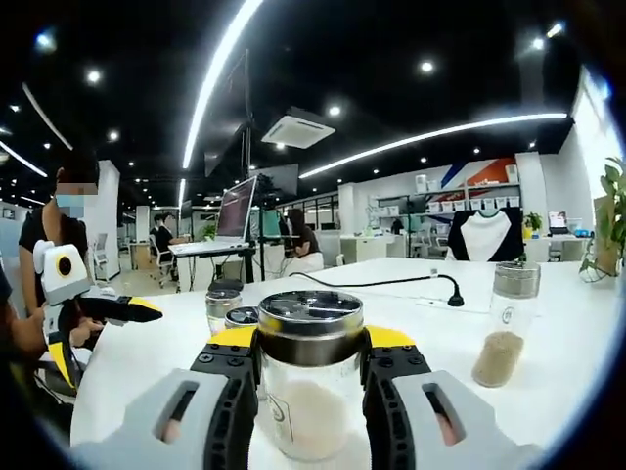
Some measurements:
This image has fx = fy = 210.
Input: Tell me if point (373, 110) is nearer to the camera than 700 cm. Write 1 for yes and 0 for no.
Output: 1
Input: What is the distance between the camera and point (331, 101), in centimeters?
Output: 264.9 cm
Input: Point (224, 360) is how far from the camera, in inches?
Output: 2.5 in
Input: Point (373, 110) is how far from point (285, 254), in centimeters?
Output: 265.1 cm
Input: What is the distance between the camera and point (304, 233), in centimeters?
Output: 232.5 cm
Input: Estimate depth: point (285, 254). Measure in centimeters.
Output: 236.7 cm
